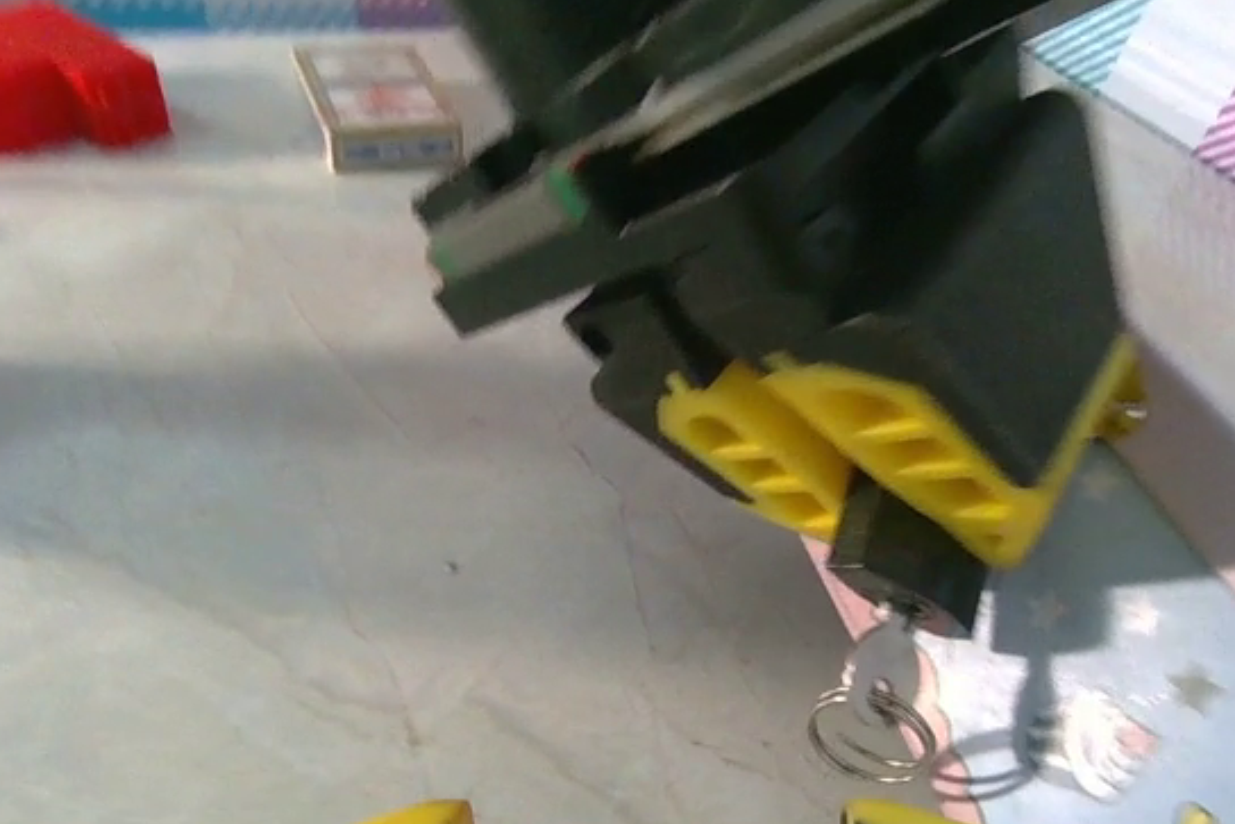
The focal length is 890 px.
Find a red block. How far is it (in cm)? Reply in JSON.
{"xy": [28, 73], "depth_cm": 34.9}
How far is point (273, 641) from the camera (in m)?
0.230
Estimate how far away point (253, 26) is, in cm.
53.3
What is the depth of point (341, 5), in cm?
54.7
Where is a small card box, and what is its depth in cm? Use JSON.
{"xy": [384, 101], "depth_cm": 39.9}
